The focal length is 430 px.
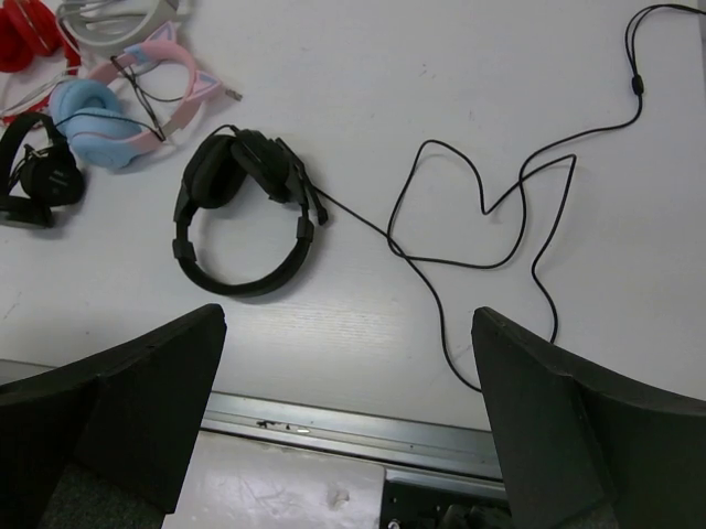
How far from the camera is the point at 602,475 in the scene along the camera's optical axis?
0.224 feet

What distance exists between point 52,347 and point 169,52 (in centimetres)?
43.3

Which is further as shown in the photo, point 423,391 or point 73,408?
point 423,391

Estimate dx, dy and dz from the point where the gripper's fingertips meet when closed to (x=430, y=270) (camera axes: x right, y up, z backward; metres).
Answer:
(0.078, 0.009, -0.310)

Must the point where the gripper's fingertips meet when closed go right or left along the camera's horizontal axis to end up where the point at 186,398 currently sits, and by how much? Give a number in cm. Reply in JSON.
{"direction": "left", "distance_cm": 4.3}

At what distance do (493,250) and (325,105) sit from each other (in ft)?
0.920

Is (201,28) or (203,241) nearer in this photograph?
(203,241)

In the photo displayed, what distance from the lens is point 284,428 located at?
454 mm

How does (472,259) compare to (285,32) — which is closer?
(472,259)

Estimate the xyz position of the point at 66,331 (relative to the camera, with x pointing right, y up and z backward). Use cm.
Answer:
(-38.2, -9.0, -55.3)

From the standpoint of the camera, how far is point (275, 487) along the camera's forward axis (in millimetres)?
434

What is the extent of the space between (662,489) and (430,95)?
51.5 cm

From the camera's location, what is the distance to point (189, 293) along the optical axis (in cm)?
52.3

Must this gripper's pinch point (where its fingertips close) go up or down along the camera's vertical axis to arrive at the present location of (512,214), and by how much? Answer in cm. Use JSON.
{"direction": "up", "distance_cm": 6.9}

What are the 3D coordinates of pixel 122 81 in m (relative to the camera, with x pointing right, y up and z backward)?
(-0.360, 0.271, -0.644)

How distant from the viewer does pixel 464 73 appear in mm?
514

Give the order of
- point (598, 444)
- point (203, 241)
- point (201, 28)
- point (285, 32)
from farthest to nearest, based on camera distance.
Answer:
point (201, 28) → point (285, 32) → point (203, 241) → point (598, 444)

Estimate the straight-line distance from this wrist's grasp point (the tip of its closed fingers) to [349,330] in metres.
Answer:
0.319

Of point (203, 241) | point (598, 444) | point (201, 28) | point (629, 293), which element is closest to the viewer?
point (598, 444)

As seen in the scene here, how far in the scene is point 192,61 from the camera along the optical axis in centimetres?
58.0

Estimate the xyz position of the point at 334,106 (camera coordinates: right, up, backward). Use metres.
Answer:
(-0.035, 0.196, -0.546)

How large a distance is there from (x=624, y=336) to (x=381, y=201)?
279 mm

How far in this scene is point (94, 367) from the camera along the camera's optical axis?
0.089 m

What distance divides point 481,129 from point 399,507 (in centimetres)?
40.2

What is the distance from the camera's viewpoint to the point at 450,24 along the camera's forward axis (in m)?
0.538

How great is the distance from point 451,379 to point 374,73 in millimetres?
381

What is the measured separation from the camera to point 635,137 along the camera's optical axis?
0.446 metres
